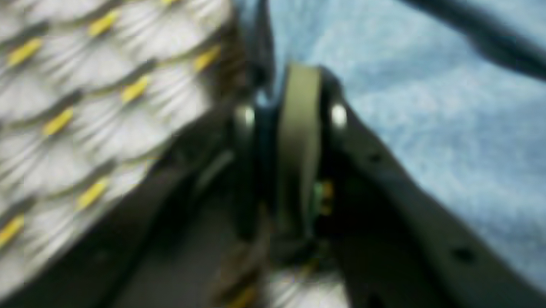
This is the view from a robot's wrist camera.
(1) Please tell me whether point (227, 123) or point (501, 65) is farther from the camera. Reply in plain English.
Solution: The more distant is point (501, 65).
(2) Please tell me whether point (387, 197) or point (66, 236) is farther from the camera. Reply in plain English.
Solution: The more distant is point (66, 236).
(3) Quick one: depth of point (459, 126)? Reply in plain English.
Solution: Estimated at 14.3 cm.
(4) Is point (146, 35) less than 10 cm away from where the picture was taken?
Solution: no
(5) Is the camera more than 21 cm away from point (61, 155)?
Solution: no
